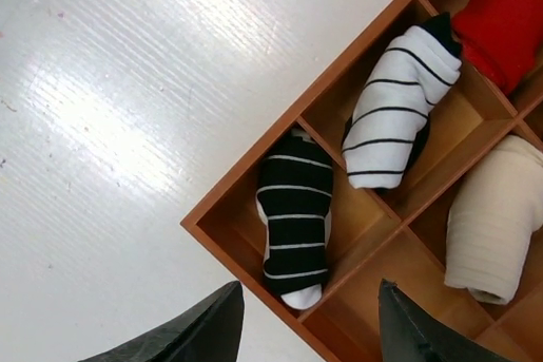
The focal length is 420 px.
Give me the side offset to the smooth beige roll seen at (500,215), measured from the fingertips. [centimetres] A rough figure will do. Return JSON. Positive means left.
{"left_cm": -10}
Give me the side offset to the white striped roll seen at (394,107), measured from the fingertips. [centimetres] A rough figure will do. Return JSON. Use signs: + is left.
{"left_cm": -4}
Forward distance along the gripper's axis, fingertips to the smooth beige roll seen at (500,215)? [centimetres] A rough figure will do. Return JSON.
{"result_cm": 7}
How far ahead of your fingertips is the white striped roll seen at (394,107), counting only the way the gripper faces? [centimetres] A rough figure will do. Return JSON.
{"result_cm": 11}
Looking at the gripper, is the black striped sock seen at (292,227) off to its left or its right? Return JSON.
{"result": "left"}
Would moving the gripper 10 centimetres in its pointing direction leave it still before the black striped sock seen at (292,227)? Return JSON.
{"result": false}
